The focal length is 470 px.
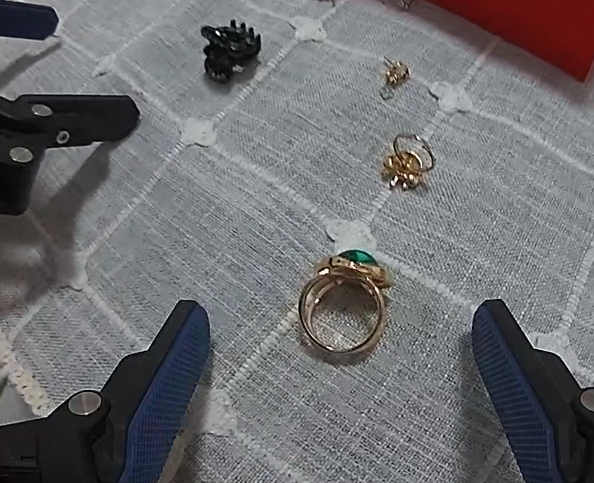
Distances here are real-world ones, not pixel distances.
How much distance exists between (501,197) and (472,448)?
0.269 feet

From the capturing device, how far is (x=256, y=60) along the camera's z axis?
0.612ft

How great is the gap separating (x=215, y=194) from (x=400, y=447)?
101 millimetres

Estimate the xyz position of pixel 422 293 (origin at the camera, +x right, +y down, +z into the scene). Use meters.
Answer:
(0.037, 0.016, 0.137)

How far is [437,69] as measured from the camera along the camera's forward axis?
174 millimetres

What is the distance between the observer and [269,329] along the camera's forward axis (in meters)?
0.138

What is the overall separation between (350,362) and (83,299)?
9.1cm

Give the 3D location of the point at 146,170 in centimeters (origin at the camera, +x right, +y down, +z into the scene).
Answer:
(-5.7, -2.5, 16.9)

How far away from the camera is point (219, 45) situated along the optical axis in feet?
0.582

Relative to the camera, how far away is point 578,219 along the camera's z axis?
0.139m

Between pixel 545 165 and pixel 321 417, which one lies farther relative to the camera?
pixel 545 165

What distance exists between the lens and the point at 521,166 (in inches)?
5.88

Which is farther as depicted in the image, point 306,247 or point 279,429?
point 306,247

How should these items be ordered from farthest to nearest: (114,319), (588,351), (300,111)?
(300,111) > (114,319) > (588,351)

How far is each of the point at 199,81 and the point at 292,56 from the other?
0.040 meters

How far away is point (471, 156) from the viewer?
0.509ft

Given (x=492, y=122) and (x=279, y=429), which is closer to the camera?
(x=279, y=429)

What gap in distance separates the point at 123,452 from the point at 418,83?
161 millimetres

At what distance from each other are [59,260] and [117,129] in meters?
0.055

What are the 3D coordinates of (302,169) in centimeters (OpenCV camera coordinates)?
(0.2, -2.5, 16.3)

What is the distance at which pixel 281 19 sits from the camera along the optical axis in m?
0.196

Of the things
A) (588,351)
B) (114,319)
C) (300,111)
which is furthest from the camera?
(300,111)

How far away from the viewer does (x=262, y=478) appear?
120 millimetres
